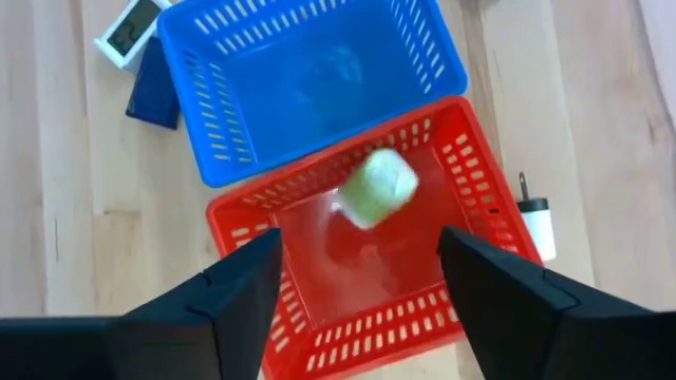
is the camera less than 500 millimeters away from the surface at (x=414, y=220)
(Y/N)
Y
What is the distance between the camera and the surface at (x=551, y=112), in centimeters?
Somewhere near 22.5 centimeters.
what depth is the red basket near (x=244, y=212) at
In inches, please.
About 8.5 inches.
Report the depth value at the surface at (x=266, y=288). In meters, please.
The camera is 0.086 meters from the surface at (x=266, y=288).
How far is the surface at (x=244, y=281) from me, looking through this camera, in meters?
The surface at (x=244, y=281) sits about 0.072 meters away.
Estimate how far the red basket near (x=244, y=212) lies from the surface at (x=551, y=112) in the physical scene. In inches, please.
About 8.3 inches apart.
